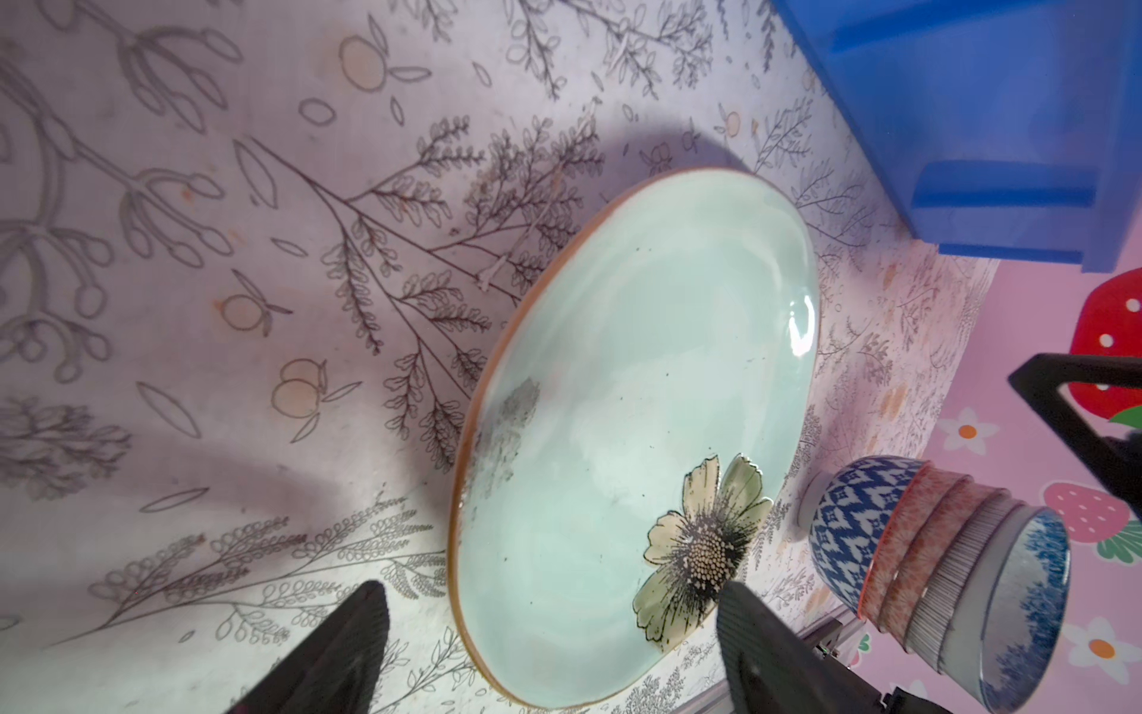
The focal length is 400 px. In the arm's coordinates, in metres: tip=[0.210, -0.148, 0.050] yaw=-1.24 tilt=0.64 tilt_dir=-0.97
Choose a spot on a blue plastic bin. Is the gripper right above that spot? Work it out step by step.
Blue plastic bin: pixel (989, 97)
Spot straight below the gripper: (492, 536)
Gap right in the picture ≈ 0.198 m
Gap up in the picture ≈ 0.128 m
Picture right, in the arm's axes = (cos(yaw), sin(yaw)) = (cos(-1.24), sin(-1.24)) = (0.325, -0.946)
Picture up, in the arm's axes = (-sin(yaw), cos(yaw)) = (0.946, 0.325)
Move = gap right × picture right + gap up × picture up = 0.198 × (0.325, -0.946) + 0.128 × (0.946, 0.325) = (0.185, -0.146) m
Goal = tip + move = (0.210, -0.148) + (0.185, -0.146) = (0.395, -0.294) m
Length of the move = √(0.185² + (-0.146)²) = 0.236 m
Lined up (within 0.02 m)? 0.236 ≥ 0.02, so no
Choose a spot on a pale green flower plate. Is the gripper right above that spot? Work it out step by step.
Pale green flower plate: pixel (648, 370)
Spot straight below the gripper: (492, 536)
Gap right in the picture ≈ 0.070 m
Gap up in the picture ≈ 0.033 m
Picture right, in the arm's axes = (cos(yaw), sin(yaw)) = (cos(-1.24), sin(-1.24)) = (0.325, -0.946)
Picture up, in the arm's axes = (-sin(yaw), cos(yaw)) = (0.946, 0.325)
Move = gap right × picture right + gap up × picture up = 0.070 × (0.325, -0.946) + 0.033 × (0.946, 0.325) = (0.054, -0.055) m
Goal = tip + move = (0.210, -0.148) + (0.054, -0.055) = (0.264, -0.203) m
Length of the move = √(0.054² + (-0.055)²) = 0.077 m
Lined up (within 0.02 m)? 0.077 ≥ 0.02, so no
